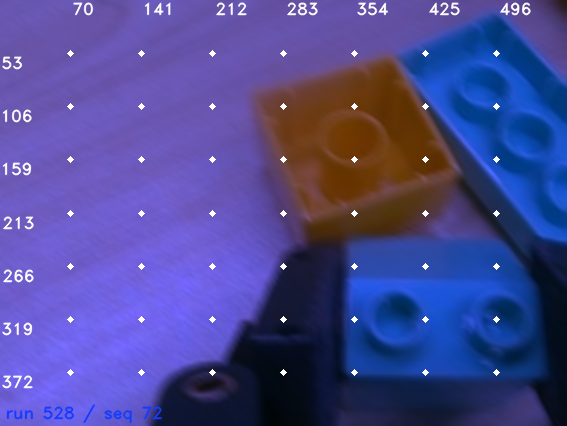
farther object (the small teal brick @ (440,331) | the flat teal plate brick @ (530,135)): flat teal plate brick
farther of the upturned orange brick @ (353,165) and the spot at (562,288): upturned orange brick @ (353,165)
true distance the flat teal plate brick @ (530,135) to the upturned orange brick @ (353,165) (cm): 4.8
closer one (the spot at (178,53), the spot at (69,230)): spot at (69,230)
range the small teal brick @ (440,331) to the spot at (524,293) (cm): 1.5
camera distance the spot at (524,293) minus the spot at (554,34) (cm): -7.3
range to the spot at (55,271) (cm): 13.0
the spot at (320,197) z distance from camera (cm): 12.5
